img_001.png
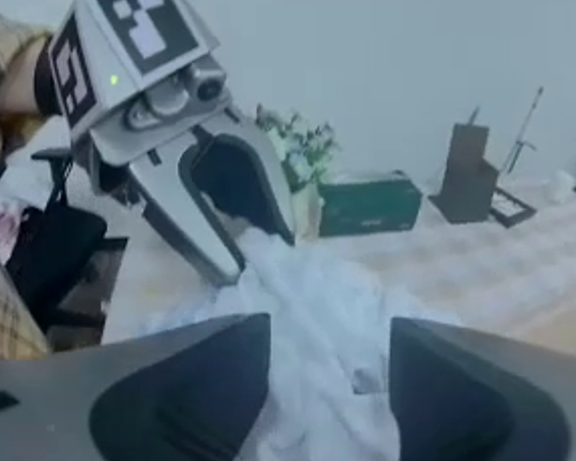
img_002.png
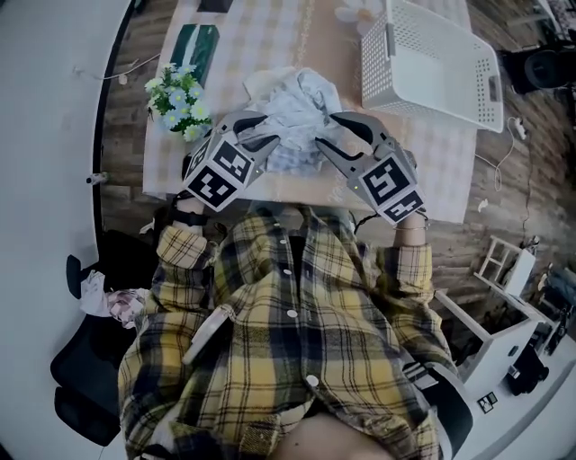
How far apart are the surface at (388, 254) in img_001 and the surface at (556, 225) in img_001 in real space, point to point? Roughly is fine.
Just about 0.39 m.

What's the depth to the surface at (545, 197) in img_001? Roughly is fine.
Depth: 0.55 m.

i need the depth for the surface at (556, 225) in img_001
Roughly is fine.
Somewhere near 0.47 m.

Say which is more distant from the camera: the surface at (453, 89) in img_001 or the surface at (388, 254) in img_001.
It's the surface at (453, 89) in img_001.

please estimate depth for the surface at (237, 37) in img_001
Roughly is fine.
Close to 0.99 m.

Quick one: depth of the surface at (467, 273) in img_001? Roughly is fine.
I'd estimate 0.39 m.

